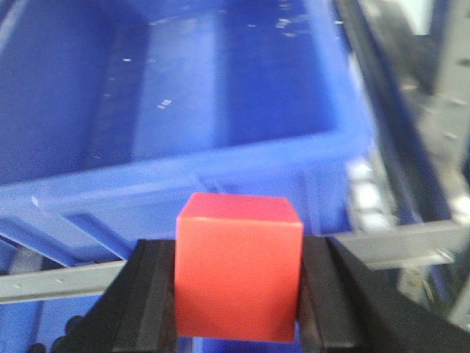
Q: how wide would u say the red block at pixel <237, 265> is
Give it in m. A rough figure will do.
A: 0.03 meters
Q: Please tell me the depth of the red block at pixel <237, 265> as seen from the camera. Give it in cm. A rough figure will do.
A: 10 centimeters
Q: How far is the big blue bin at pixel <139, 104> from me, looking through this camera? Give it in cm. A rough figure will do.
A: 55 centimeters
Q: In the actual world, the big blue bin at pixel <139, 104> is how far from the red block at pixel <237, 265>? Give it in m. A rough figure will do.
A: 0.48 meters
